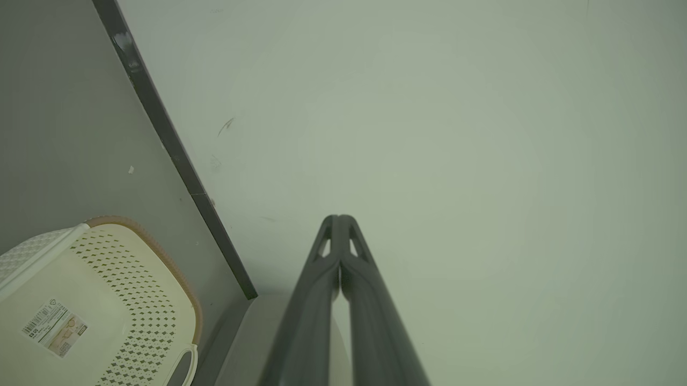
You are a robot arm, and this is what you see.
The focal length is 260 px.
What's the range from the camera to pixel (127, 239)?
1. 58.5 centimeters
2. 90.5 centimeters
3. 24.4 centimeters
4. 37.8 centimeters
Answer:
4. 37.8 centimeters
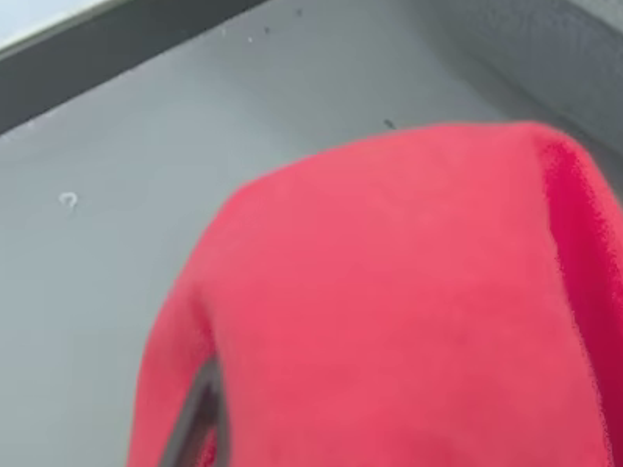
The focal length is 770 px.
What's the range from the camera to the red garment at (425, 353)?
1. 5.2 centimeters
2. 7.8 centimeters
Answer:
2. 7.8 centimeters
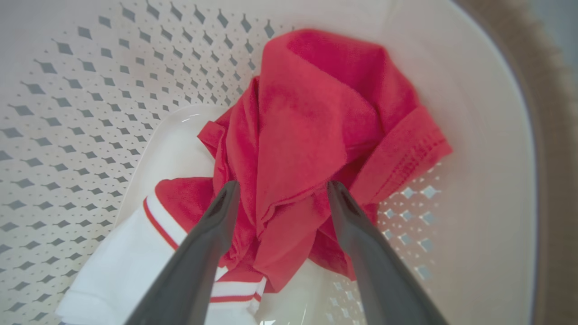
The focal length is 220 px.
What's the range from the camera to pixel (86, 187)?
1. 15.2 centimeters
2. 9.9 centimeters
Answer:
1. 15.2 centimeters
